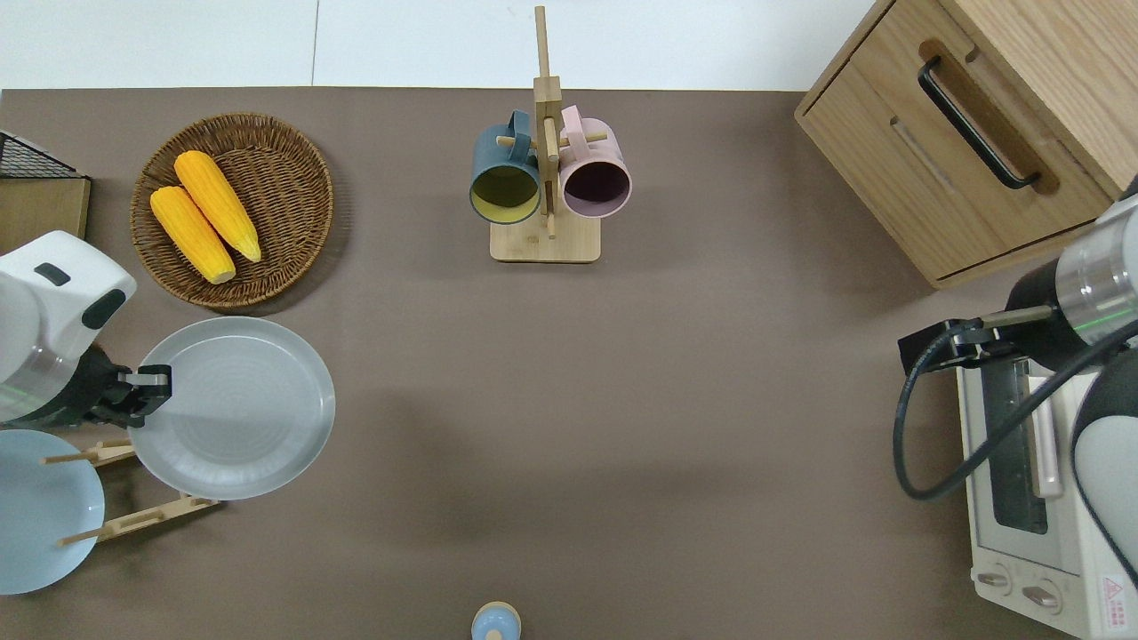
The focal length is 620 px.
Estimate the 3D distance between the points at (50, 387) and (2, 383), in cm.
3.6
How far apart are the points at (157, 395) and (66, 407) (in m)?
0.08
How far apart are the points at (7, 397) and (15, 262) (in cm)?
9.1
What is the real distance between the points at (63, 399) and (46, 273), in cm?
8.8
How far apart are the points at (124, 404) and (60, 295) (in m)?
0.17
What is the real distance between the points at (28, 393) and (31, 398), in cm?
0.8
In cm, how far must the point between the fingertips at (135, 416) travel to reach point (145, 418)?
1.9
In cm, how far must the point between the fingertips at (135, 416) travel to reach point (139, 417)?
2.3
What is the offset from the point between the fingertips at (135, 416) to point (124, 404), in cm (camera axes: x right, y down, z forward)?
2.2, -1.8, -4.4
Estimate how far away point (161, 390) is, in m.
0.50
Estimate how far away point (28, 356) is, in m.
0.37
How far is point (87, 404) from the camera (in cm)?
44.6
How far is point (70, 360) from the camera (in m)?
0.40
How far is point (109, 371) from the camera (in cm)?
46.4
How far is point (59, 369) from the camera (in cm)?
39.7
